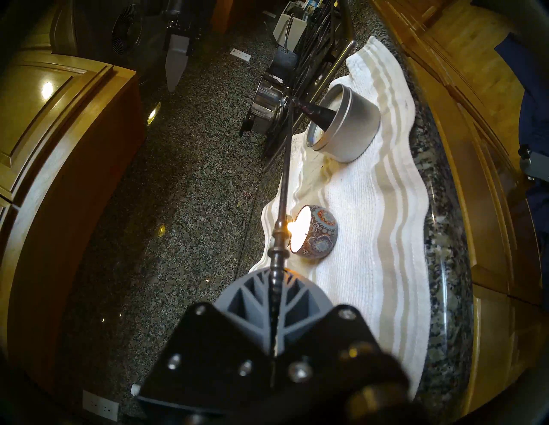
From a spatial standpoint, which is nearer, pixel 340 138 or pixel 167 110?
pixel 340 138

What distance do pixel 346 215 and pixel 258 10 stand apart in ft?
6.620

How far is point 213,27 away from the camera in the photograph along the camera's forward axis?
1.074 metres

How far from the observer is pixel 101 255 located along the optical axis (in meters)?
0.540

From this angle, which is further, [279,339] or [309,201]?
[309,201]

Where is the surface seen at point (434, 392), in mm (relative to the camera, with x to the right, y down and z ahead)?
(93, 105, 89)

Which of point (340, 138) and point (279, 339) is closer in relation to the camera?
point (279, 339)

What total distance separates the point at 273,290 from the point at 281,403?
5.9 cm

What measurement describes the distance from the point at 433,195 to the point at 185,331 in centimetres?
17.7

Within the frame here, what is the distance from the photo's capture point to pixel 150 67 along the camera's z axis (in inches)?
32.15

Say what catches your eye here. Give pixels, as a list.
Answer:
- flame (290, 227)

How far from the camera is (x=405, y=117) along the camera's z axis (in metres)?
0.182

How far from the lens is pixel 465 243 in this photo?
0.421ft

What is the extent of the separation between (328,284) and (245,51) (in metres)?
1.387

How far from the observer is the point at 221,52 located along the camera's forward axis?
1.037 m

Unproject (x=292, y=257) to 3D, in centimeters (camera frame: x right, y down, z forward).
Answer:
(2.8, 6.4, 29.9)

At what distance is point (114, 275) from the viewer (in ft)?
1.762

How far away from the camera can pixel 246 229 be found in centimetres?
74.2
